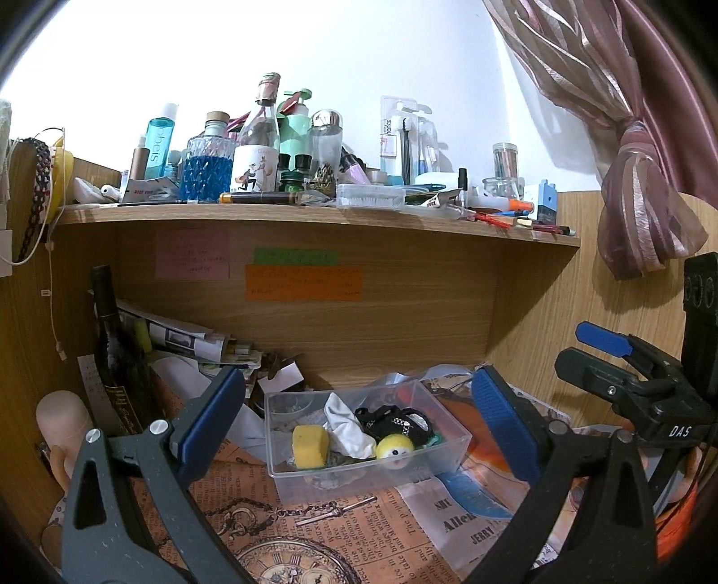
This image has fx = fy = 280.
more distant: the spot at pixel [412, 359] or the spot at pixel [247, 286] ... the spot at pixel [412, 359]
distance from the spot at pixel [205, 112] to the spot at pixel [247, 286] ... 34.7 cm
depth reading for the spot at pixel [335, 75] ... 42.2 cm
